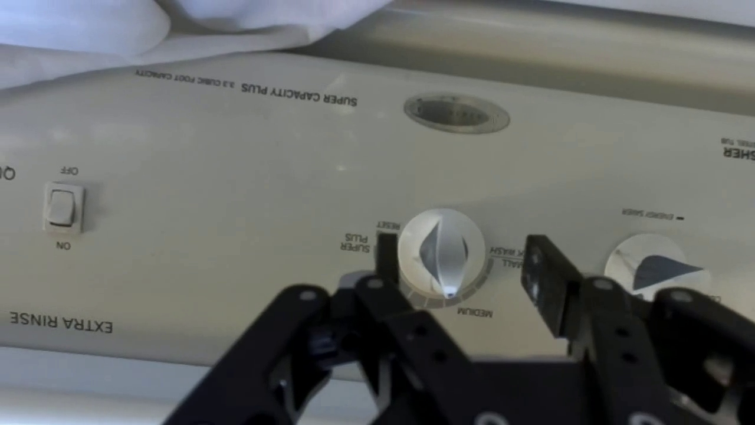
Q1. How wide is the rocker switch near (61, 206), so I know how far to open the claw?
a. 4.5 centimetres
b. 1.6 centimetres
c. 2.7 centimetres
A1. b

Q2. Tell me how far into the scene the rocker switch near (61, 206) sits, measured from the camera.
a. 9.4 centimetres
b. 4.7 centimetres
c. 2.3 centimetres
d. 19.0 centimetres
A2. d

